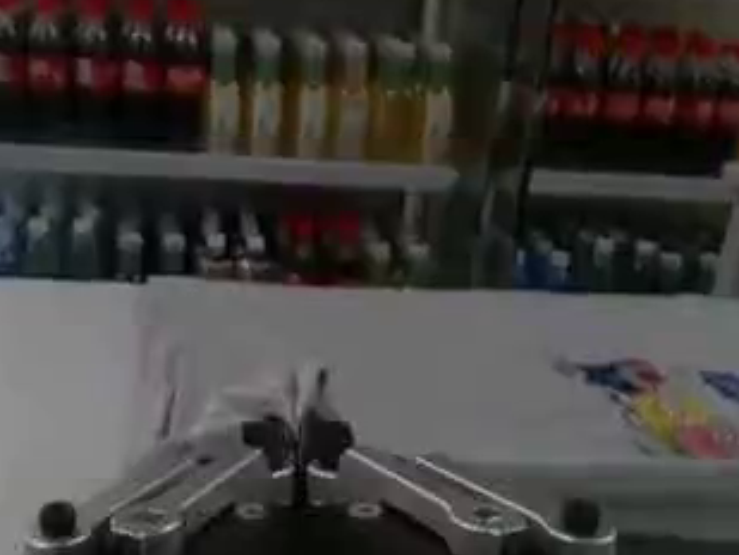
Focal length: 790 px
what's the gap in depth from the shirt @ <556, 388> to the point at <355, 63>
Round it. 0.8 m
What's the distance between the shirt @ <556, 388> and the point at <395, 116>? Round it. 0.9 m
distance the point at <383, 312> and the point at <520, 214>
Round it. 0.8 m
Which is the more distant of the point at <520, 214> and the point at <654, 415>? the point at <520, 214>
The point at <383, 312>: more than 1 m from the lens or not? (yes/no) no
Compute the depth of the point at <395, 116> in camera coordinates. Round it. 1.3 m
